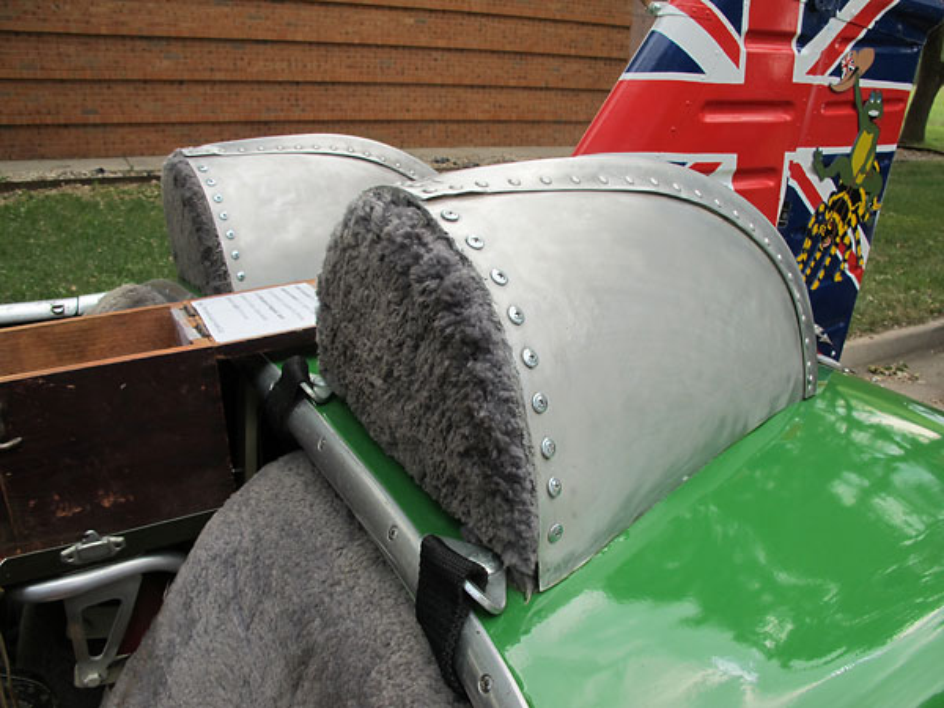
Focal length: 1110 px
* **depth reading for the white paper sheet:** 4 ft
